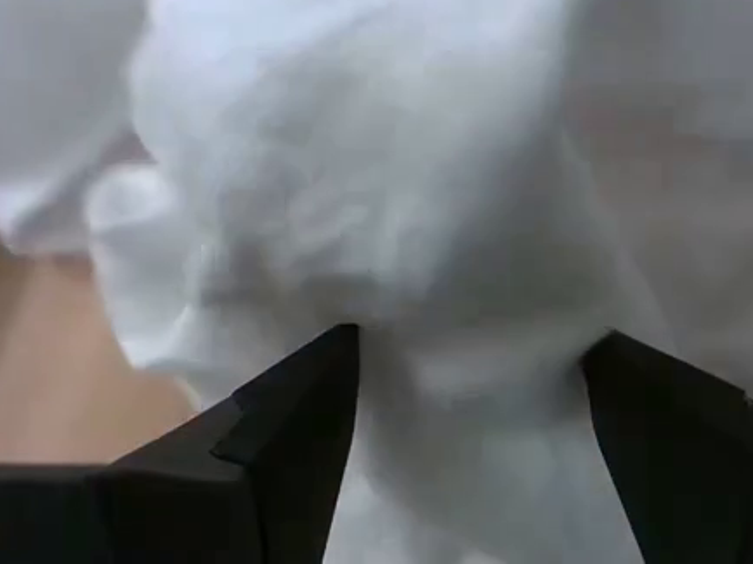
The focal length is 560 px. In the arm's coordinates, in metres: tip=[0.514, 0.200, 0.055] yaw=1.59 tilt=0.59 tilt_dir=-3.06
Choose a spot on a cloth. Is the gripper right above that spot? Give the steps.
Cloth: at (465, 372)
Where the gripper would land: (480, 355)
Offset right in the image ≈ -0.003 m
Offset up in the image ≈ -0.003 m
Image right, in the arm's axes = (cos(yaw), sin(yaw)) = (cos(1.59), sin(1.59)) = (-0.019, 1.000)
Image up, in the arm's axes = (-sin(yaw), cos(yaw)) = (-1.000, -0.019)
Move = offset right × image right + offset up × image up = -0.003 × (-0.019, 1.000) + (-0.003) × (-1.000, -0.019) = (0.003, -0.003) m
Goal = tip + move = (0.514, 0.200) + (0.003, -0.003) = (0.517, 0.197) m
Length of the move = √(0.003² + (-0.003)²) = 0.004 m
Lined up (within 0.02 m)? 0.004 < 0.02, so yes
